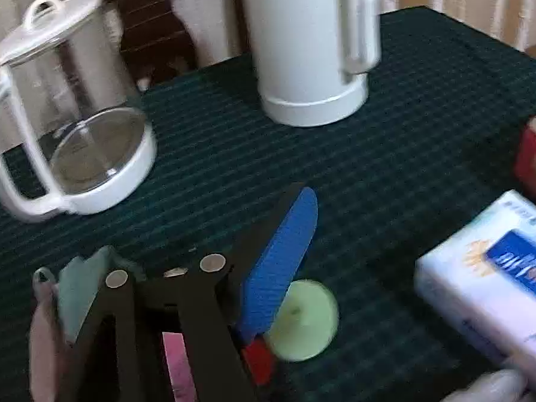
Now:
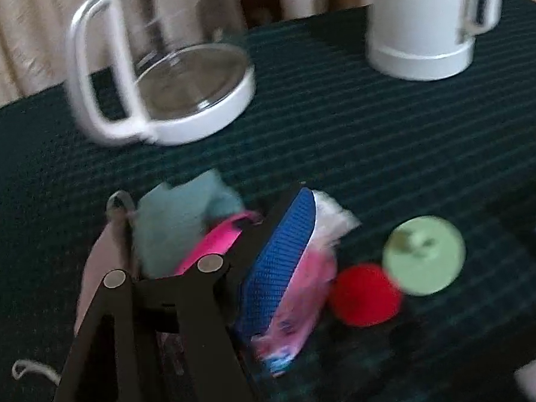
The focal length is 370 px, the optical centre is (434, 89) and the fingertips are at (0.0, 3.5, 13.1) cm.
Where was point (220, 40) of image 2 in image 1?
[121, 104]
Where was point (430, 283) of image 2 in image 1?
[303, 349]
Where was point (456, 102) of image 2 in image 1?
[346, 148]
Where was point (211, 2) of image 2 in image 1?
[103, 70]
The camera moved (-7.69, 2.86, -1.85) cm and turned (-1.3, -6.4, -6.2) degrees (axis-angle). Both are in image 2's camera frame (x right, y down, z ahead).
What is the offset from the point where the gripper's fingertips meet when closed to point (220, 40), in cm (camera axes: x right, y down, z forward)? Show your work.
Same point in image 1: (121, 104)
Lens distortion: too large to triangulate
Estimated depth ≈ 29.6 cm
Right of the camera ≈ -19.6 cm
Down from the camera ≈ -4.5 cm
Offset = (right, down, depth) - fingertips = (-19.6, -4.5, 29.6) - (0.0, 3.5, 13.1) = (-19.6, -8.0, 16.5) cm
Between the fingers? no
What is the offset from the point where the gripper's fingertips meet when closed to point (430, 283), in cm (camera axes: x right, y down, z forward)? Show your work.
Same point in image 1: (303, 349)
Lens distortion: too large to triangulate
Estimated depth ≈ 21.6 cm
Right of the camera ≈ -0.3 cm
Down from the camera ≈ 12.5 cm
Offset = (right, down, depth) - fingertips = (-0.3, 12.5, 21.6) - (0.0, 3.5, 13.1) = (-0.3, 9.0, 8.5) cm
Between the fingers? no
